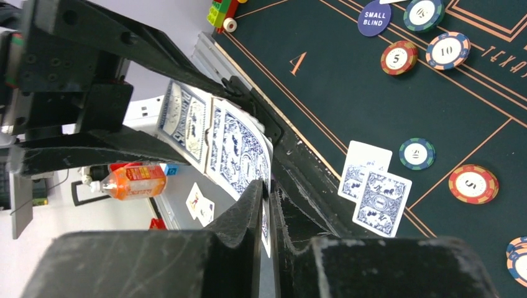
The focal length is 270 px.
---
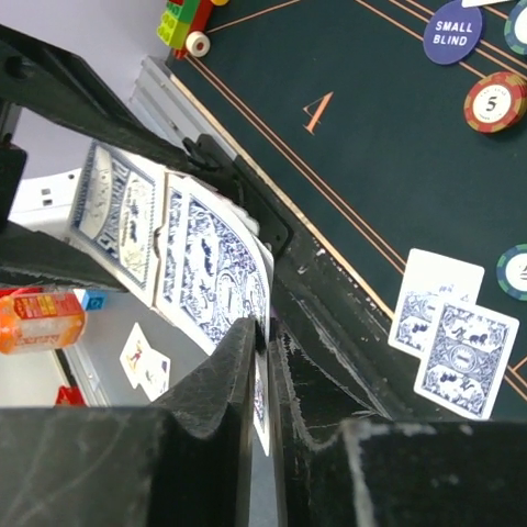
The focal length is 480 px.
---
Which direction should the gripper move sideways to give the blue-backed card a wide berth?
Left

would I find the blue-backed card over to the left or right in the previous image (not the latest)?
Right

